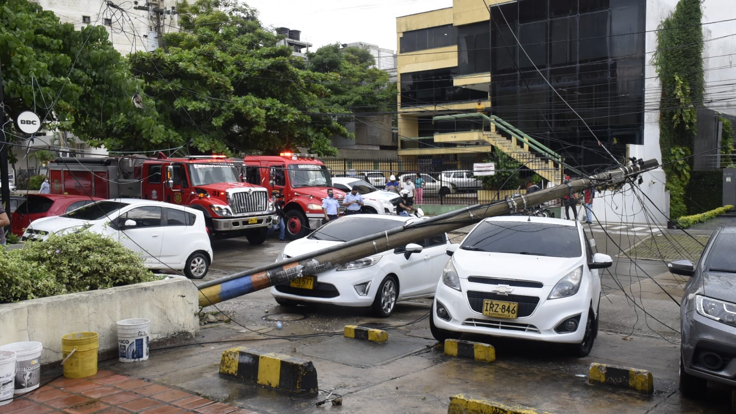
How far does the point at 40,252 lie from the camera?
7230 mm

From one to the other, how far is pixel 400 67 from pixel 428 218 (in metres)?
37.5

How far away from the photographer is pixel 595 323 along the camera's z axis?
7.72 meters

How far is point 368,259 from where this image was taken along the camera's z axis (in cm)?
920

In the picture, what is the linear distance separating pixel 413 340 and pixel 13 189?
112 feet

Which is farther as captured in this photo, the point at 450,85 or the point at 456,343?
the point at 450,85

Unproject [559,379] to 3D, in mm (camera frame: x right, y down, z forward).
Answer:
(1983, 1778, 6430)

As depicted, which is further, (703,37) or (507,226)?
(703,37)

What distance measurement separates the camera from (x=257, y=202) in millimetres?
17984

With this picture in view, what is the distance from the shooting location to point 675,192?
1112 inches

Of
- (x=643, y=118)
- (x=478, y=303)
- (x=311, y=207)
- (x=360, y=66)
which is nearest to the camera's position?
(x=478, y=303)

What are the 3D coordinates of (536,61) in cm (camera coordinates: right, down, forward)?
(806, -694, 2969)

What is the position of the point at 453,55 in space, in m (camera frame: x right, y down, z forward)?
(5.85, -10.35, 42.53)

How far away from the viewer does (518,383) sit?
6.22 meters

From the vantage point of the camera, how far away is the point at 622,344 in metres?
8.16

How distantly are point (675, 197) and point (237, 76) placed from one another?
67.3 ft

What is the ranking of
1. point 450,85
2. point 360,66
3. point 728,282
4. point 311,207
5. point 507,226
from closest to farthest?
point 728,282 → point 507,226 → point 311,207 → point 450,85 → point 360,66

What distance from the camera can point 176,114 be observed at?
26.0 metres

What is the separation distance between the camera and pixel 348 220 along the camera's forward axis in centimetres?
1080

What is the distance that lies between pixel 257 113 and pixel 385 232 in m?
18.1

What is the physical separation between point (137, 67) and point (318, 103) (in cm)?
893

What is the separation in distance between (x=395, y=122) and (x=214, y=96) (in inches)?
994

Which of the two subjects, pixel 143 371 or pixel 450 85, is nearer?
pixel 143 371
